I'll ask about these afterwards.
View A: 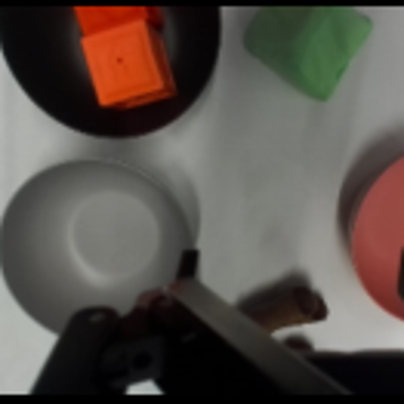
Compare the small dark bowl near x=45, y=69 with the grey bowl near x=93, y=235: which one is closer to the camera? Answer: small dark bowl
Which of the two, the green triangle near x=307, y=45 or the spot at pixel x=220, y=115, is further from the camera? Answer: spot at pixel x=220, y=115
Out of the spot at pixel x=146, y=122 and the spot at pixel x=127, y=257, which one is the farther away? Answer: spot at pixel x=127, y=257
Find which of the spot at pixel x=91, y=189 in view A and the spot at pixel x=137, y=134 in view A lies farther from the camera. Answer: spot at pixel x=91, y=189 in view A
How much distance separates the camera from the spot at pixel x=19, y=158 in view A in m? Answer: 0.379
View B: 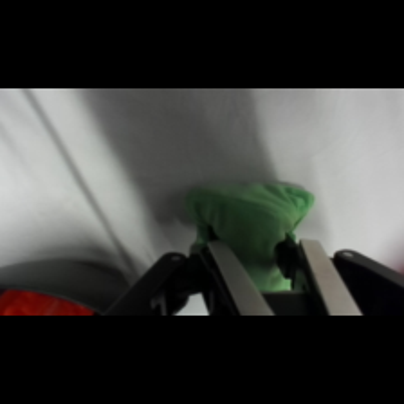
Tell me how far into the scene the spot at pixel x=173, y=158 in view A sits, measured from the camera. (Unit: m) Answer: 0.373
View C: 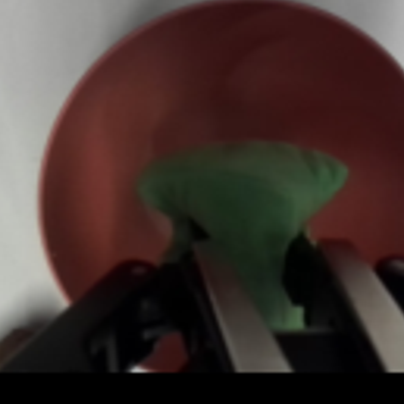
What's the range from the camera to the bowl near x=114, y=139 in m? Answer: 0.186
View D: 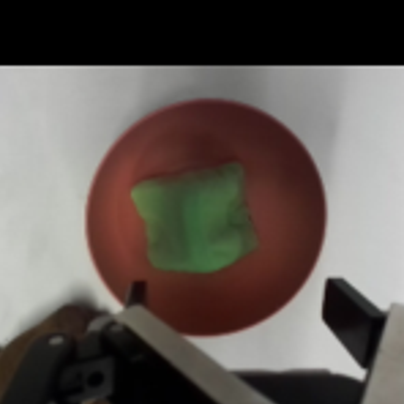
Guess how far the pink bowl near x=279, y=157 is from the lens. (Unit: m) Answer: 0.255
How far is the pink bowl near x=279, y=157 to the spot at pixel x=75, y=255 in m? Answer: 0.191
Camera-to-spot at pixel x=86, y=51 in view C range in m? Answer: 0.193
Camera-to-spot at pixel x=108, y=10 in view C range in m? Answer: 0.189
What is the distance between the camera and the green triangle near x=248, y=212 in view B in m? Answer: 0.128
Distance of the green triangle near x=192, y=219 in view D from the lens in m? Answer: 0.248
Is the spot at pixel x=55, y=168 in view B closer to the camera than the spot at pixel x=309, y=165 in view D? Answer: yes
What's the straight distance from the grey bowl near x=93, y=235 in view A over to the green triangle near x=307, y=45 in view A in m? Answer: 0.271
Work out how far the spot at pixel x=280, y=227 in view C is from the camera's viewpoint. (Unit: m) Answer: 0.126
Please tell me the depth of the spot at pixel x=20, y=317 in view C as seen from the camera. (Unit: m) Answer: 0.227
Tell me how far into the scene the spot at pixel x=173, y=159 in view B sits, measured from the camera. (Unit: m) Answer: 0.151
